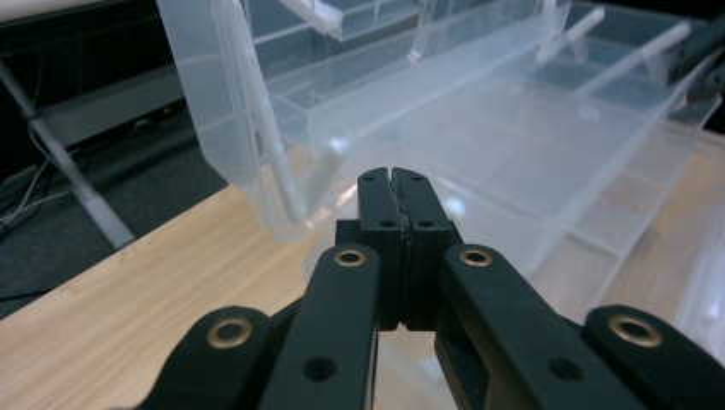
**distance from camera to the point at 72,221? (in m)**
around 1.386 meters

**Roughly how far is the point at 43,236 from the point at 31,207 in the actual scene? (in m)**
around 0.223 meters

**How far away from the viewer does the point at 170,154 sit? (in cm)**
around 171.6 centimeters

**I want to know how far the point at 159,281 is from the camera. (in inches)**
around 13.6 inches

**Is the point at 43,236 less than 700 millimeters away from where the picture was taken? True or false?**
false

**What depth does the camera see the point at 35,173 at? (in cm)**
around 159.5 centimeters

